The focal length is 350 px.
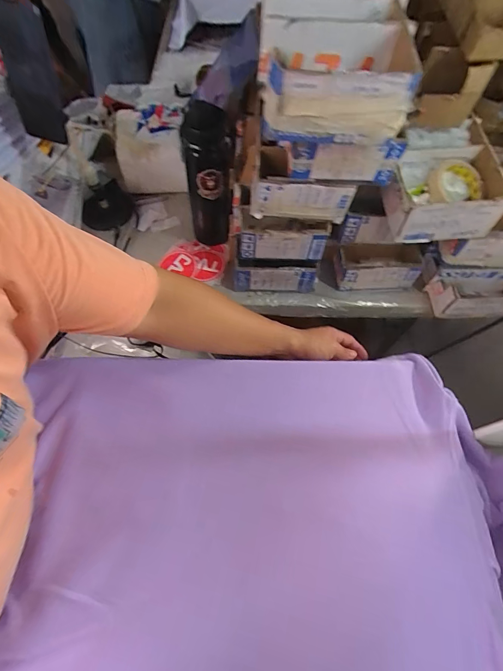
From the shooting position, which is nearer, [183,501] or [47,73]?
[183,501]

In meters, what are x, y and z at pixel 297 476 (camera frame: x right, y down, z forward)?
(0.056, 0.174, 0.428)

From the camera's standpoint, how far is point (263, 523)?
40.8cm

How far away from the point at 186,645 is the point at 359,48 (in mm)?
725

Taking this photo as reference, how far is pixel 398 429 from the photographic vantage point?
0.454m

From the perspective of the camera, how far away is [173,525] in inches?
15.98

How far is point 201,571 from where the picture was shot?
385mm

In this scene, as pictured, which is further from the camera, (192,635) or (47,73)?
(47,73)

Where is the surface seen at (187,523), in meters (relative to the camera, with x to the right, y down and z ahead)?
(-0.075, 0.221, 0.407)

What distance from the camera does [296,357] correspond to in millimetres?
524

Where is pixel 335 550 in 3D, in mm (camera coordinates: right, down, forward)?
(96, 245, 394)

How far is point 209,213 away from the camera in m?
0.726

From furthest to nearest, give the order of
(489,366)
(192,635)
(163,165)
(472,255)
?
1. (489,366)
2. (163,165)
3. (472,255)
4. (192,635)

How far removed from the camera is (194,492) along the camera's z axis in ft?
1.384

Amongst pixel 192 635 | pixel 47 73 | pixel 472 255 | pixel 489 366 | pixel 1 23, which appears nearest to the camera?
pixel 192 635

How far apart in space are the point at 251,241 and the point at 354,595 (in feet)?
1.664

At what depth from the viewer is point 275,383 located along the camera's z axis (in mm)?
482

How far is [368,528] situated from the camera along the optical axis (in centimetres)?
40.1

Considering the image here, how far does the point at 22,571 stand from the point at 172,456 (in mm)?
188

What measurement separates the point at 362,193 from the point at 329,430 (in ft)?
1.509

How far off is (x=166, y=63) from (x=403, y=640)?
1.378 meters

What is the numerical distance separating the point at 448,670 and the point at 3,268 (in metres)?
0.537

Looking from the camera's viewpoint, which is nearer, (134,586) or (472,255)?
(134,586)
